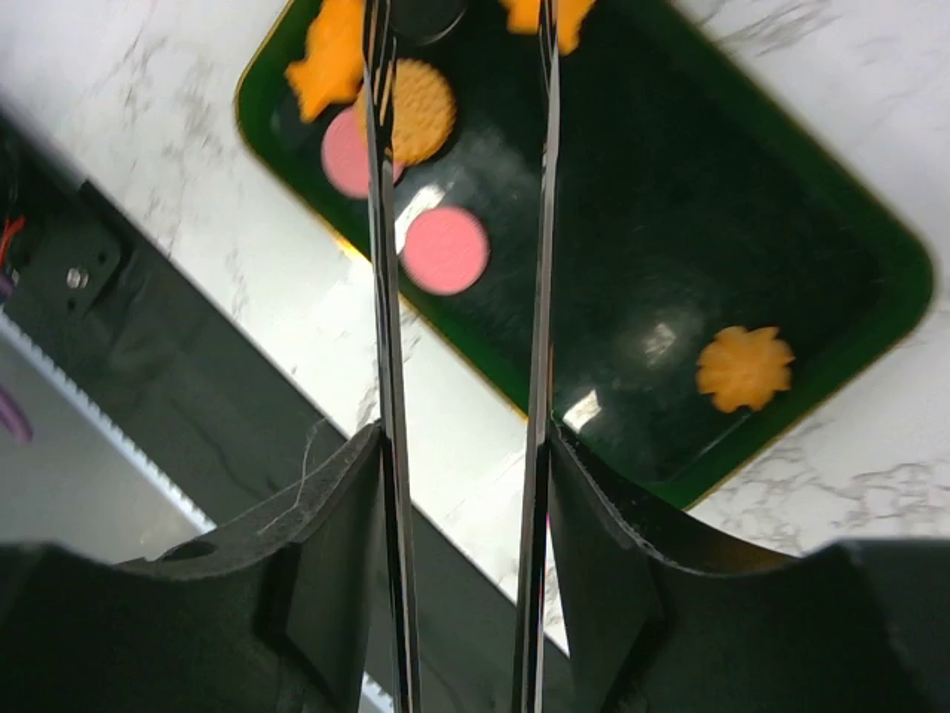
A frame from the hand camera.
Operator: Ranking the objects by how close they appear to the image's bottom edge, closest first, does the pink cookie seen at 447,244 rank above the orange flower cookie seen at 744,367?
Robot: no
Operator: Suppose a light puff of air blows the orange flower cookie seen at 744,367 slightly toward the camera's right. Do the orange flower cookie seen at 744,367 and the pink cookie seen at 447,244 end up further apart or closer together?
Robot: further apart
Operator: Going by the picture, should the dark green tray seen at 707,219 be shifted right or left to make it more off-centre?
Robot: right
